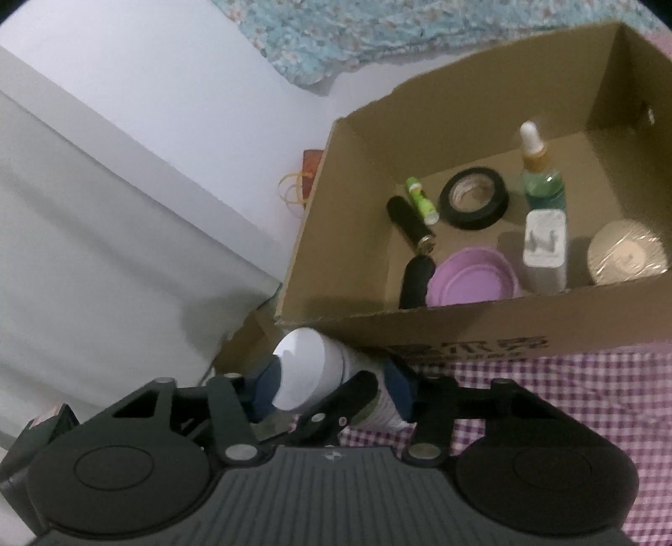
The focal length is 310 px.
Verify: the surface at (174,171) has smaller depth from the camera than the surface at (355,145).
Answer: no
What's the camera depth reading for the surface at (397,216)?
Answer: 11.9 inches
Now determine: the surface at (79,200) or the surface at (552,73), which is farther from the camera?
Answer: the surface at (79,200)
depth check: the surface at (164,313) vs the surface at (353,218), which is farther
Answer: the surface at (164,313)
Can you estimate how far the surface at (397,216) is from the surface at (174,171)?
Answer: 23.7 inches
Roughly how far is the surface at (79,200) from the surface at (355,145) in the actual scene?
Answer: 35.8 inches
